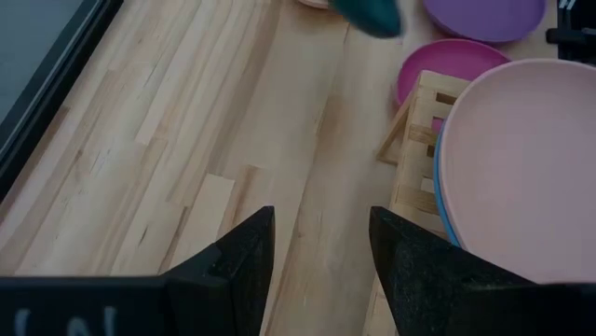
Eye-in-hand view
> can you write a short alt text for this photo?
a black gripper reaches over a wooden table beside a rack holding colourful plates.
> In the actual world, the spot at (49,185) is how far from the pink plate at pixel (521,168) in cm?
Measured in 3D, the distance from the spot at (49,185) to the pink plate at pixel (521,168) is 53.4 cm.
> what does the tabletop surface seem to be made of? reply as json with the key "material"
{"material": "wood"}
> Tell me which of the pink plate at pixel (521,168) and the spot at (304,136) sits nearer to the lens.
From the camera's viewpoint, the closer of the pink plate at pixel (521,168) and the spot at (304,136) is the pink plate at pixel (521,168).
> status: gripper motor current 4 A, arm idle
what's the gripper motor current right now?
the gripper motor current is 4 A.
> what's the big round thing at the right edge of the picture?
a pale pink plate
